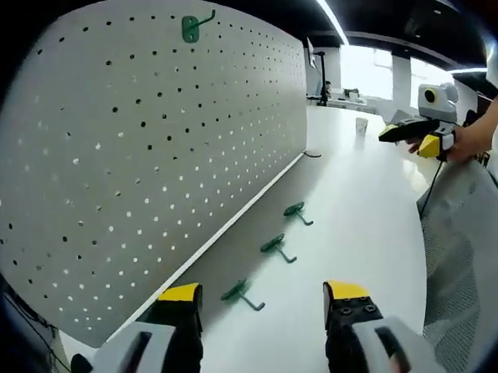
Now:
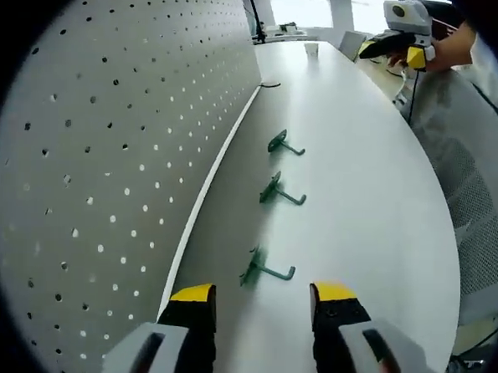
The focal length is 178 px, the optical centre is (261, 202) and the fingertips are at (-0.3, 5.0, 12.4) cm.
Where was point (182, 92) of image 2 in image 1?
[229, 132]
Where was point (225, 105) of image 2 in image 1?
[262, 158]
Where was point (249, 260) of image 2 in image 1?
[234, 285]
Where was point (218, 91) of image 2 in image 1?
[261, 142]
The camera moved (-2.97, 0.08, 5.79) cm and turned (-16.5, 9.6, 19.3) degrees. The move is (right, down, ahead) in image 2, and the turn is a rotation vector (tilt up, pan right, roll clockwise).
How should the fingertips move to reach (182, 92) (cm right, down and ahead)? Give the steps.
Same point in image 1: (229, 132)
Lens distortion: too large to triangulate
Depth by eye: about 15.9 cm
Right of the camera: about -9.0 cm
Down from the camera: about -12.5 cm
From the fingertips = (right, down, depth) - fingertips = (-9.0, -12.5, 15.9) - (-0.3, 5.0, 12.4) = (-8.7, -17.5, 3.5) cm
Is that point where the fingertips would close? no
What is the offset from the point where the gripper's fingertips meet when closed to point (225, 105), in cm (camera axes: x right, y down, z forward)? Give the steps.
Same point in image 1: (262, 158)
Lens distortion: too large to triangulate
Depth by eye: about 25.8 cm
Right of the camera: about -5.9 cm
Down from the camera: about -16.0 cm
From the fingertips = (right, down, depth) - fingertips = (-5.9, -16.0, 25.8) - (-0.3, 5.0, 12.4) = (-5.6, -21.0, 13.4) cm
Is that point where the fingertips would close? no
